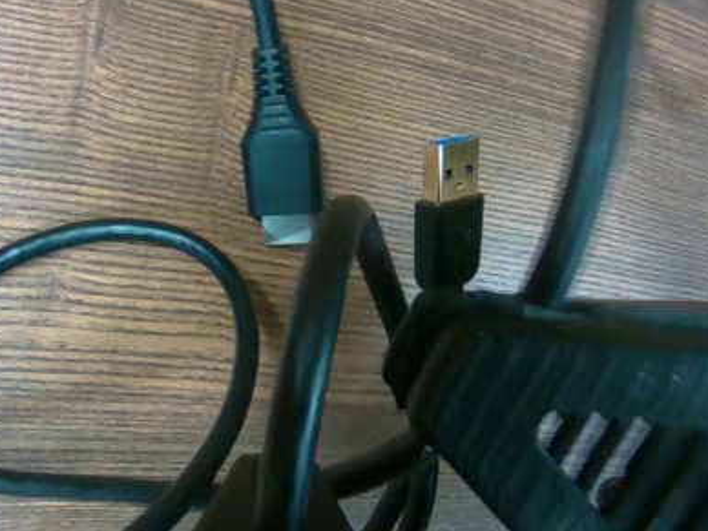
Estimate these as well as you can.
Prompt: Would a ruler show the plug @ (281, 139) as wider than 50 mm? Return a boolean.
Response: false

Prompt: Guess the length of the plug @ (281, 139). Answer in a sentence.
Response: The real-world length of the plug @ (281, 139) comes to approximately 54 mm.

